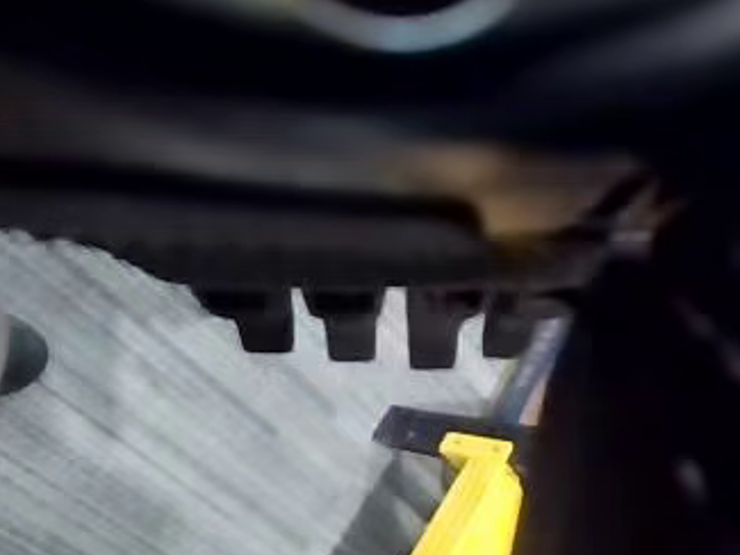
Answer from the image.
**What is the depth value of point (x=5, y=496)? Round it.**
0.60m

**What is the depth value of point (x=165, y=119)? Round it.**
0.05m

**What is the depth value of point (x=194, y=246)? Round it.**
0.07m

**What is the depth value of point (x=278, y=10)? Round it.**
0.05m

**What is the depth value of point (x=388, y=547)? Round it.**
0.83m

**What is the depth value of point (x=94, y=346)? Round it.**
0.66m

